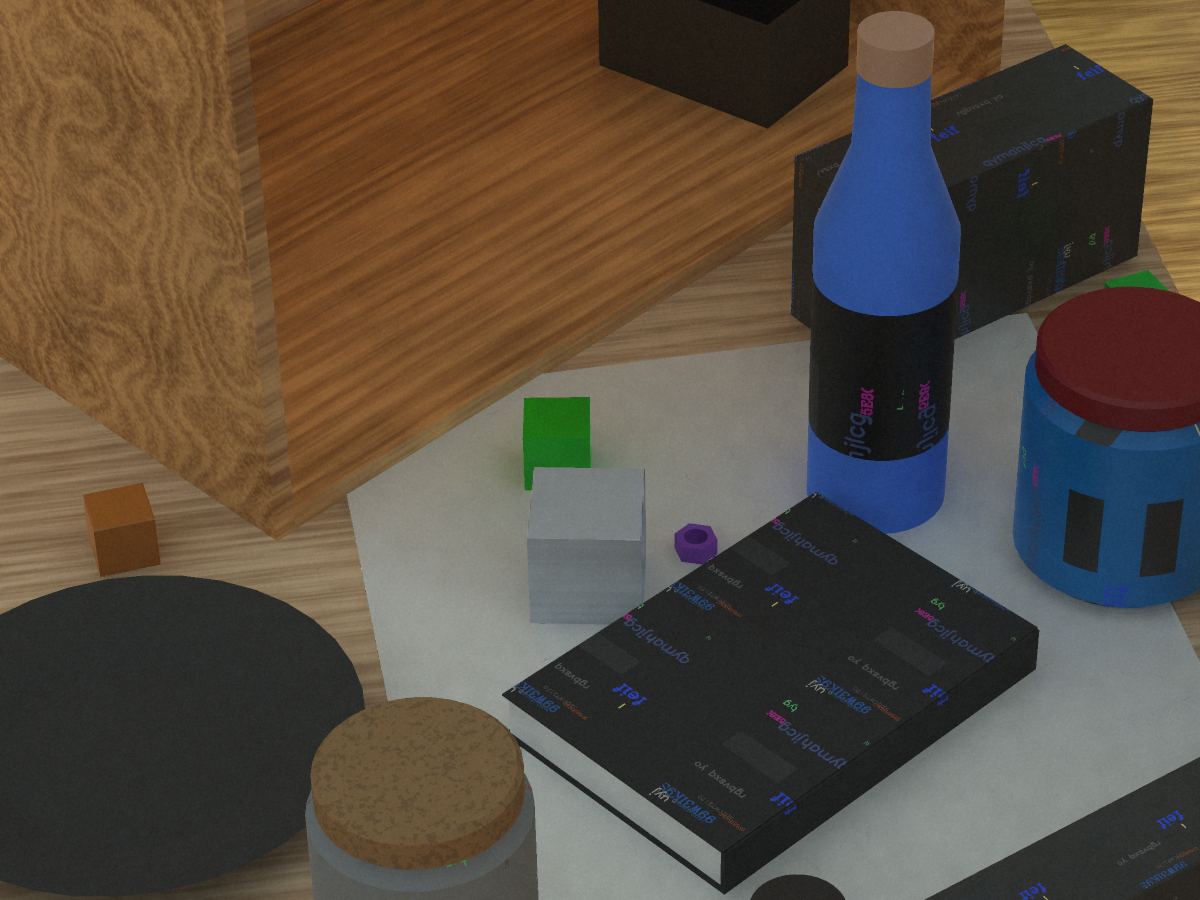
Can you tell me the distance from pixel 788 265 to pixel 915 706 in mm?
337

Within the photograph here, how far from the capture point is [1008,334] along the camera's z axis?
151.2 cm

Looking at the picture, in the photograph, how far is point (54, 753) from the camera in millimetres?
1299

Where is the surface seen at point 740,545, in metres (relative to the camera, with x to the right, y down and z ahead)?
(0.058, 0.040, 1.362)

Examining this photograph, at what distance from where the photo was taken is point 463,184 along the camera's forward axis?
160.1 centimetres

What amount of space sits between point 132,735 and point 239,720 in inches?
1.68

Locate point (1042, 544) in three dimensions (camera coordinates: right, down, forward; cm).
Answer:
(18.3, 3.9, 135.5)

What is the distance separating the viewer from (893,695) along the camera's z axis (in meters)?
1.288

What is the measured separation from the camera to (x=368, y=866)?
3.514 feet

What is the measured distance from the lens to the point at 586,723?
1278 millimetres

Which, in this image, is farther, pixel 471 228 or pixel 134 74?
pixel 471 228

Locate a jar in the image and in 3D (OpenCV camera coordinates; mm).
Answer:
(421, 807), at (-58, 117, 1070)

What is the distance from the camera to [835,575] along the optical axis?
1.346 metres

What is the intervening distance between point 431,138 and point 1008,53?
31.0 centimetres

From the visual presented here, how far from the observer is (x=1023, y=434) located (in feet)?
4.418

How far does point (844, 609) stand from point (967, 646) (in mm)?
53

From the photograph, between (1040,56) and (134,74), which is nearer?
(134,74)

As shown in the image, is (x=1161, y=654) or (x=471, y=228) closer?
(x=1161, y=654)
